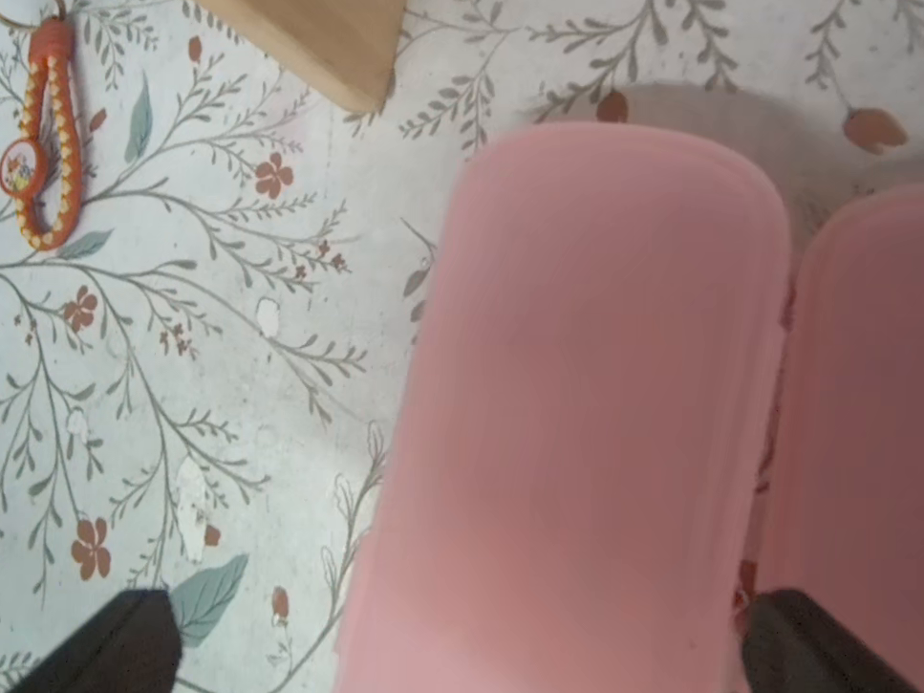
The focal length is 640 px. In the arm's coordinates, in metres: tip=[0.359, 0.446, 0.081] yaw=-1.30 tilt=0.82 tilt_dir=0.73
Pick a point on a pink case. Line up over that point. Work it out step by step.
Pink case: at (535, 637)
Spot straight below the gripper: (571, 567)
Error right in the image ~ -0.009 m
Error up in the image ~ -0.015 m
Image right, in the arm's axes = (cos(yaw), sin(yaw)) = (cos(-1.30), sin(-1.30)) = (0.267, -0.964)
Image up, in the arm's axes = (-sin(yaw), cos(yaw)) = (0.964, 0.267)
Move = error right * image right + error up * image up = -0.009 * (0.267, -0.964) + (-0.015) * (0.964, 0.267) = (-0.017, 0.005) m
New position = tip + move = (0.359, 0.446) + (-0.017, 0.005) = (0.342, 0.451) m
Distance to move = sqrt((-0.017)**2 + 0.005**2) = 0.018 m
Lined up to begin with (within 0.02 m)? 0.018 < 0.02, so yes
